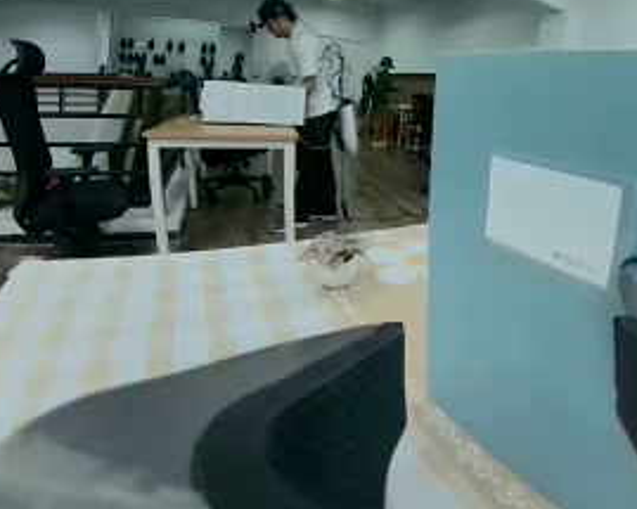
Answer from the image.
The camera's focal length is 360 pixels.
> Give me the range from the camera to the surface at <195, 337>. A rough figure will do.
47cm
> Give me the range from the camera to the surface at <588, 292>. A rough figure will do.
15cm
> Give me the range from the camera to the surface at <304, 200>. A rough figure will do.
274cm
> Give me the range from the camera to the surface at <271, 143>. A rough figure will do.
191cm
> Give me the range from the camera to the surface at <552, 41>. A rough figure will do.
253cm
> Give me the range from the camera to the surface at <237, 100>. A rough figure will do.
217cm
